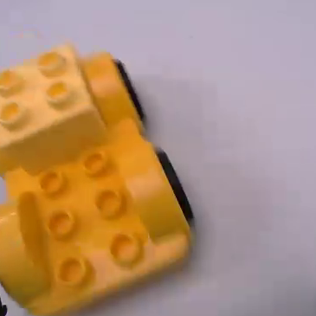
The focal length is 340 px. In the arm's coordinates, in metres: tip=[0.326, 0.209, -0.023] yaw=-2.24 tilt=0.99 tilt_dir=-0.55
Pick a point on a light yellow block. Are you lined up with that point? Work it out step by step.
Light yellow block: pixel (49, 106)
Going straight down, the gripper lands at: (176, 300)
Offset right in the picture ≈ -0.033 m
Offset up in the picture ≈ 0.054 m
Picture right, in the arm's axes = (cos(yaw), sin(yaw)) = (cos(-2.24), sin(-2.24)) = (-0.620, -0.784)
Picture up, in the arm's axes = (-sin(yaw), cos(yaw)) = (0.784, -0.620)
Move = offset right × picture right + offset up × picture up = -0.033 × (-0.620, -0.784) + 0.054 × (0.784, -0.620) = (0.063, -0.008) m
New position = tip + move = (0.326, 0.209) + (0.063, -0.008) = (0.389, 0.201) m
Length of the move = √(0.063² + (-0.008)²) = 0.064 m
Lined up (within 0.02 m)? 0.064 ≥ 0.02, so no
